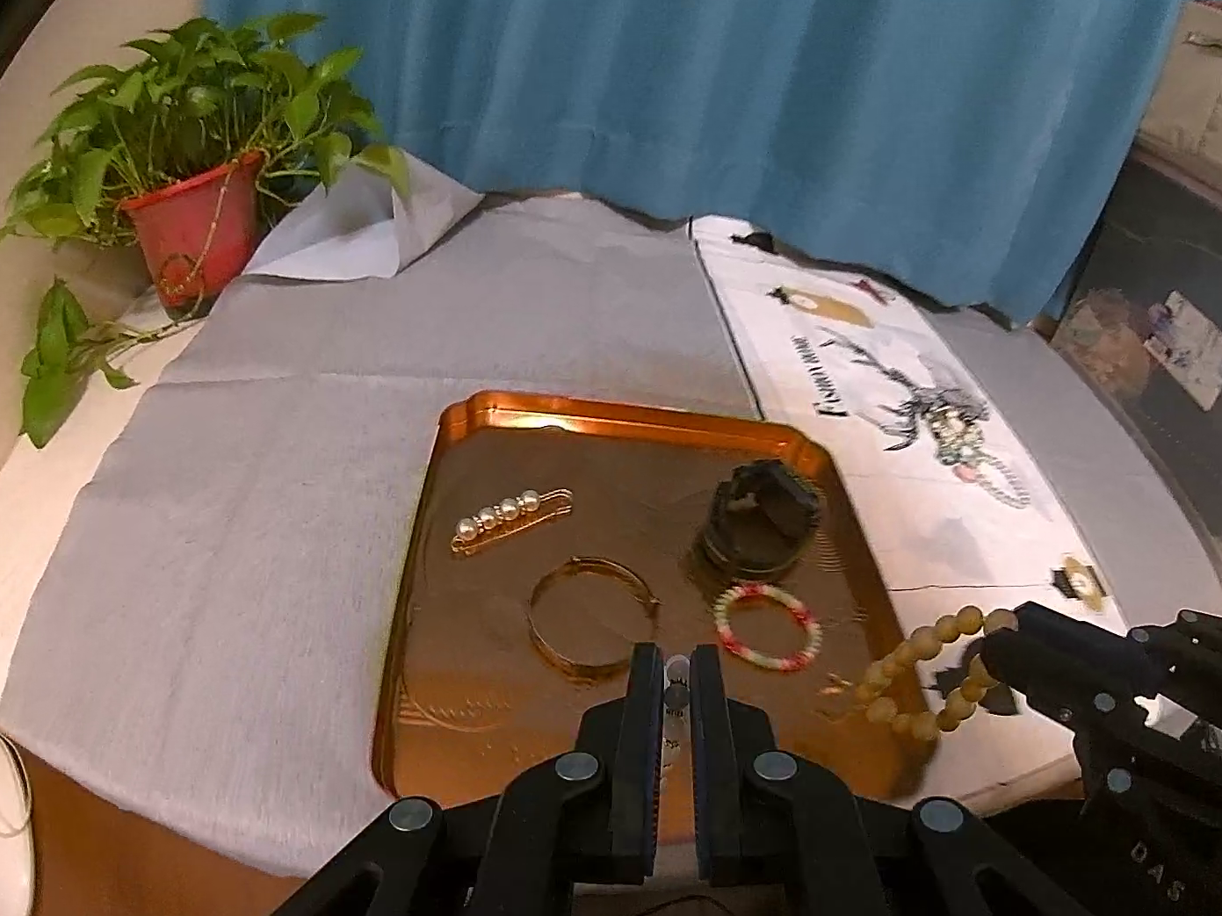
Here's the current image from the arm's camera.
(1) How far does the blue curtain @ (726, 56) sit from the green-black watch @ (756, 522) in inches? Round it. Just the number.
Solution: 21
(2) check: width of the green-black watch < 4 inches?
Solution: Yep.
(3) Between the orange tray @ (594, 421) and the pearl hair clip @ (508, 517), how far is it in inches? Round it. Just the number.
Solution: 4
